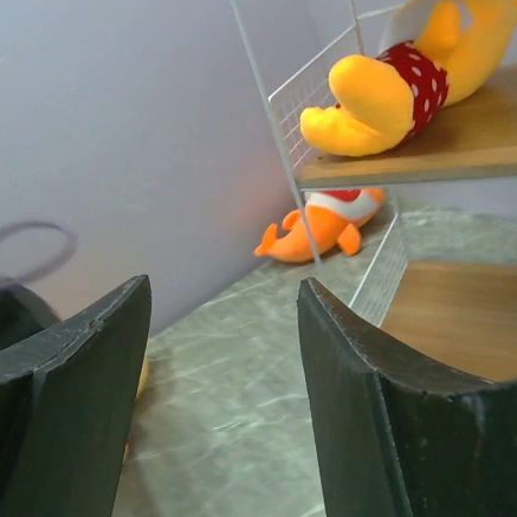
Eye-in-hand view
Which half of a mirrored copy of this photo contains the yellow toy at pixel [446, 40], right or left?
Answer: Left
If a hand at the photo's centre reaches for the yellow toy, does it go left or right?
Answer: Right
